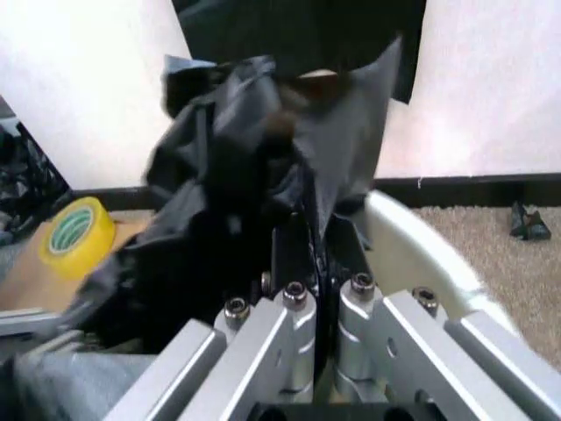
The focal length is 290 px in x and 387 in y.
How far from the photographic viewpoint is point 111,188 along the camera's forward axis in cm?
67.2

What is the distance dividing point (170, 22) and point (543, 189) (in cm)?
60.3

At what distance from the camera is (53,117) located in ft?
1.869

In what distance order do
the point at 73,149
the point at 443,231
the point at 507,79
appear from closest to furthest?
1. the point at 507,79
2. the point at 443,231
3. the point at 73,149

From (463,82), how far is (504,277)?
0.222 m

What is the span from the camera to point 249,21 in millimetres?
338

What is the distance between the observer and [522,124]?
0.397 meters

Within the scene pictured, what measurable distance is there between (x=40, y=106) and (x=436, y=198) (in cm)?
76.0

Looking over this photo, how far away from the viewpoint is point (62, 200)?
2.338ft

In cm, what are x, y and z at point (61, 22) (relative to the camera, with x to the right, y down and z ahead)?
(-33.8, -22.3, 44.2)

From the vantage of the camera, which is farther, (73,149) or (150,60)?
(73,149)

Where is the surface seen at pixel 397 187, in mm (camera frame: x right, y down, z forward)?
(211, -33, 500)

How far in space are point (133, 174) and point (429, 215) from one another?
1.966 ft

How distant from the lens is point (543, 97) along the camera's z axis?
0.371 metres

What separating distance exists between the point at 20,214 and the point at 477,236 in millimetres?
1001

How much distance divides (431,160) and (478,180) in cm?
8.2

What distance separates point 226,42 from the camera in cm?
34.9

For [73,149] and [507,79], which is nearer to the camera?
[507,79]

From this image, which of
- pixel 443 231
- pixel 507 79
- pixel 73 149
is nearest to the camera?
pixel 507 79

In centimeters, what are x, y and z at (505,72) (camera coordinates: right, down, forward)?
(29.3, -13.5, 36.2)

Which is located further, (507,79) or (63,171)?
(63,171)

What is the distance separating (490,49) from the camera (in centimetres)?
35.0

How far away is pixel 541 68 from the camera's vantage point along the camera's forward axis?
1.153ft
